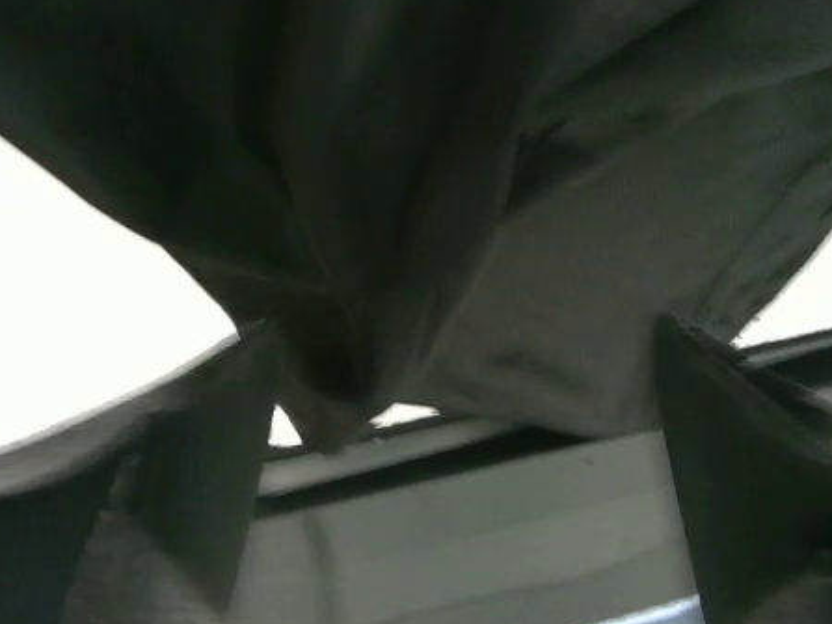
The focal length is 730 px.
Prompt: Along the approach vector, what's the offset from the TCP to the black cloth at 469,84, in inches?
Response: Around 1.4 in

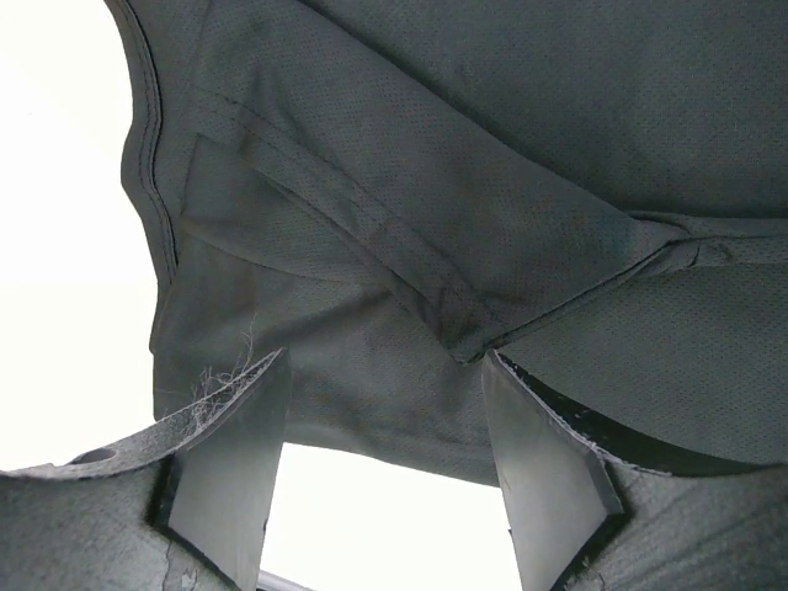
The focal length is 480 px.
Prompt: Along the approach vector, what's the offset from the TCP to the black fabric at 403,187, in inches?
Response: Around 2.2 in

